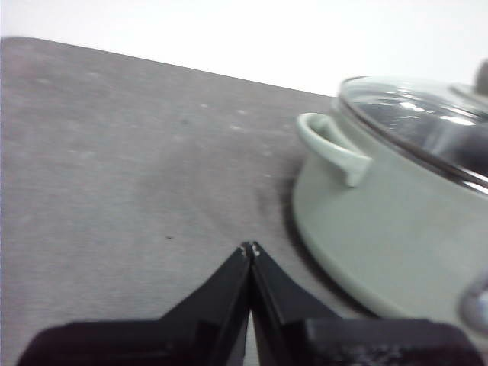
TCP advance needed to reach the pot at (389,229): 9.3 cm
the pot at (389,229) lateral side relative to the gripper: right
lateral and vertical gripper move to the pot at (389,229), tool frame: 9.4 cm to the right / 3.9 cm down
